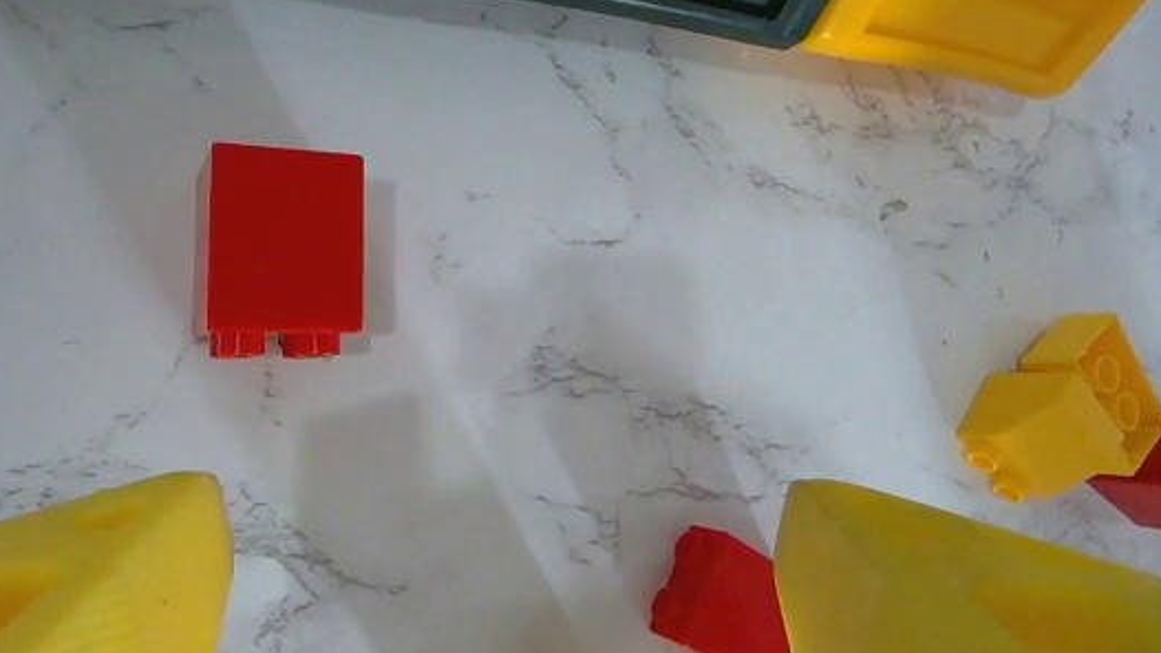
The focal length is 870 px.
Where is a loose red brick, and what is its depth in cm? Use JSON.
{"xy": [283, 250], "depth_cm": 17.7}
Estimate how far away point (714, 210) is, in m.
0.264
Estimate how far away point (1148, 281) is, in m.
0.354
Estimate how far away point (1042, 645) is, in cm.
7.1
